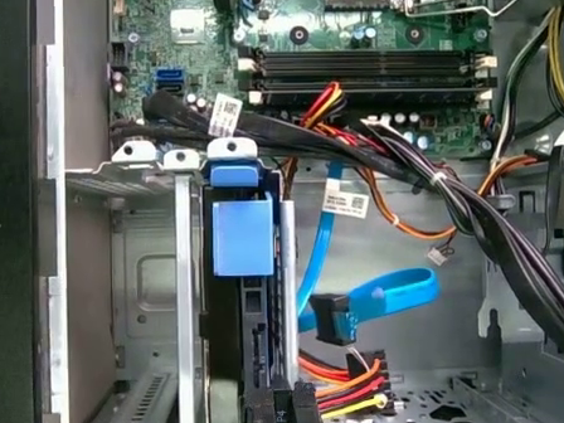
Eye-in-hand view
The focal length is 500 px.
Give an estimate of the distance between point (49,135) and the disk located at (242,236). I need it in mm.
72
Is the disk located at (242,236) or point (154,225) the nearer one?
disk located at (242,236)
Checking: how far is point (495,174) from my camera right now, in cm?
30.5
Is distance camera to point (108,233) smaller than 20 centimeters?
no
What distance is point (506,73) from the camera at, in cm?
33.7
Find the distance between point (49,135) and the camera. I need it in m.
0.159
